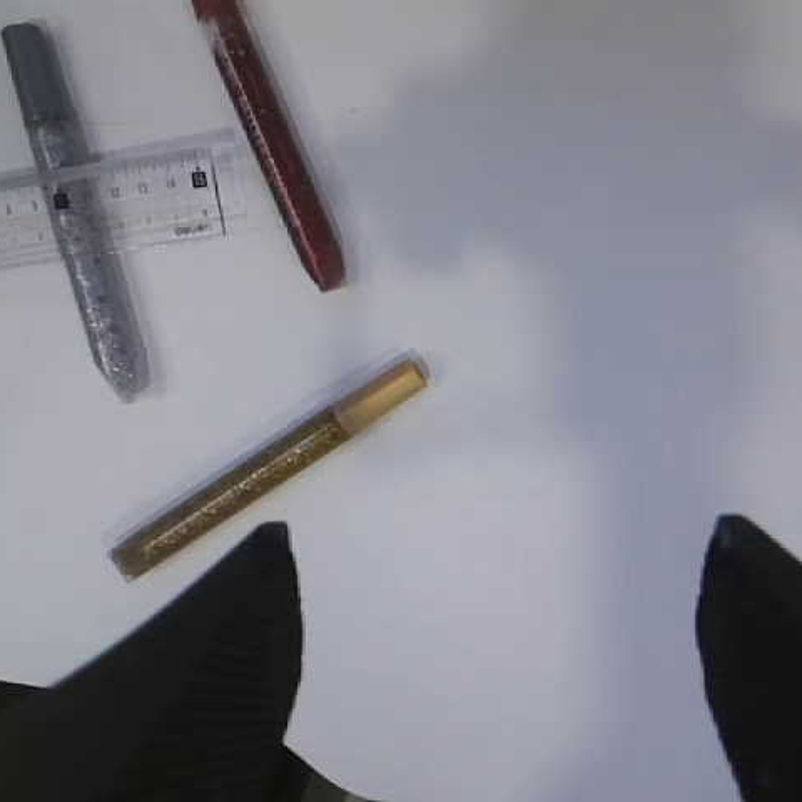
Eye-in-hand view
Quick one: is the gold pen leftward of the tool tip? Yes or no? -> Yes.
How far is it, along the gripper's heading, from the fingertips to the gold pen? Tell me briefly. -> Approximately 15cm.
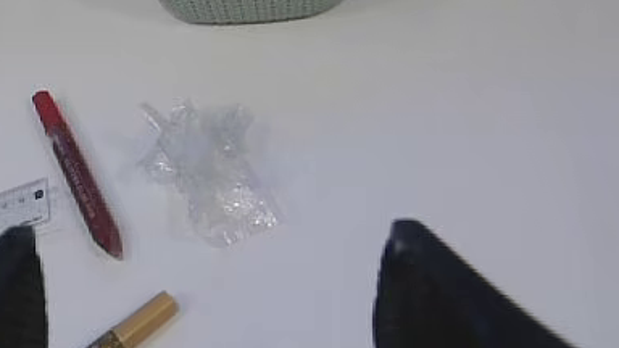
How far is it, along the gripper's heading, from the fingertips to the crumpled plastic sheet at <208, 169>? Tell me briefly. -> Approximately 29cm.
